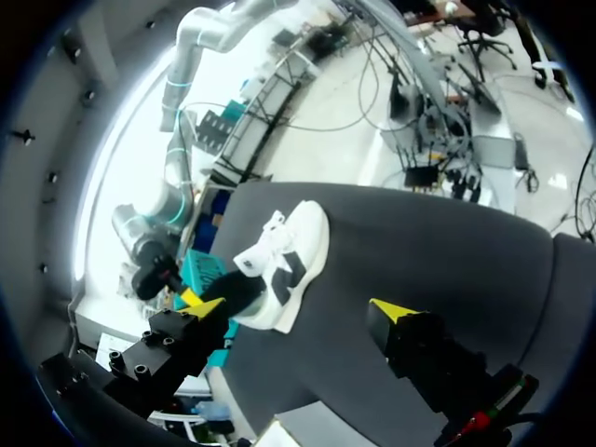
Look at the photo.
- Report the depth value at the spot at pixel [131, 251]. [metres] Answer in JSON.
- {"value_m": 0.312}
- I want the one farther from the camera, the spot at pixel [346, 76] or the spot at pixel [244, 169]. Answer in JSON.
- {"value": "spot at pixel [244, 169]"}
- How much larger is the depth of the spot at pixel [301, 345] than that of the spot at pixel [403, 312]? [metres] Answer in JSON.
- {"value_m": 0.271}
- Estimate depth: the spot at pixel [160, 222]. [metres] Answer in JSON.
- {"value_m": 0.413}
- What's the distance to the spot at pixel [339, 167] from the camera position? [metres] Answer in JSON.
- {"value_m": 1.683}
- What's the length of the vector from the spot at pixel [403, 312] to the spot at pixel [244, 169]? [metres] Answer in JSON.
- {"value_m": 3.470}
